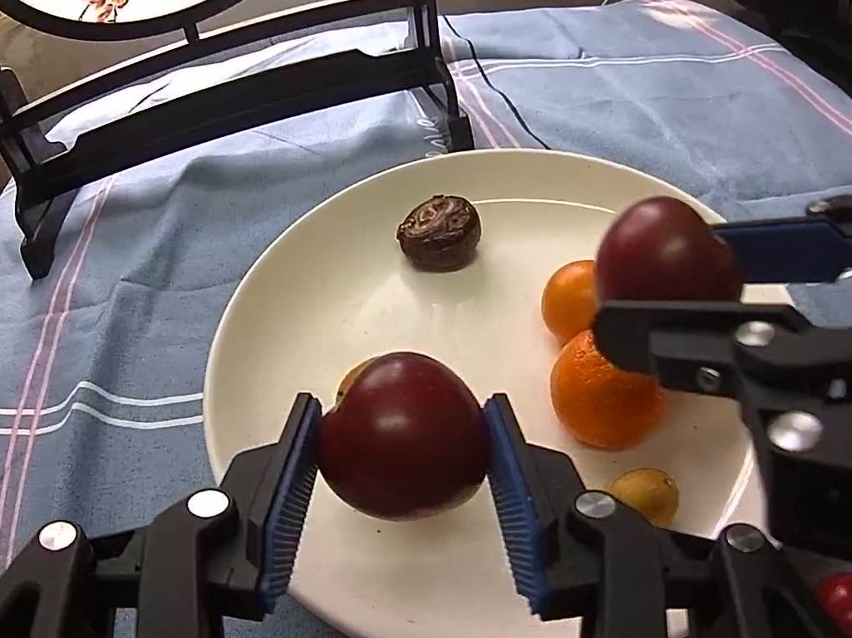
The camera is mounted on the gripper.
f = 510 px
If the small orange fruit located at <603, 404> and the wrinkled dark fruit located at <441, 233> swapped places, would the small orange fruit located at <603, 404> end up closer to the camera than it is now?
no

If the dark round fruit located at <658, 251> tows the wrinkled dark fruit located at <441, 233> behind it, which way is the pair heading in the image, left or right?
right

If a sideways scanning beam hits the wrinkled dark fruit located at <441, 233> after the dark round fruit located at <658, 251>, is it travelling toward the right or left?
left

